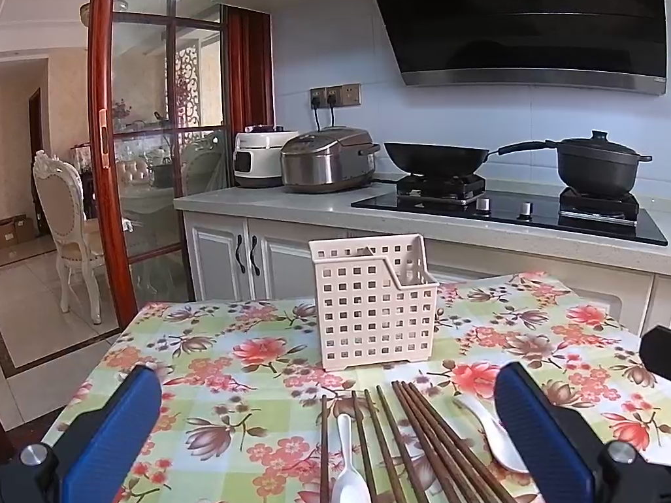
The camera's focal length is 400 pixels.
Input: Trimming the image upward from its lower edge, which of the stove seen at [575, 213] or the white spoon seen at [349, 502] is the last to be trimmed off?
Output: The stove.
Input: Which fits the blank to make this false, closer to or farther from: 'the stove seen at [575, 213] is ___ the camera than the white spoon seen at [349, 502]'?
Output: Closer to.
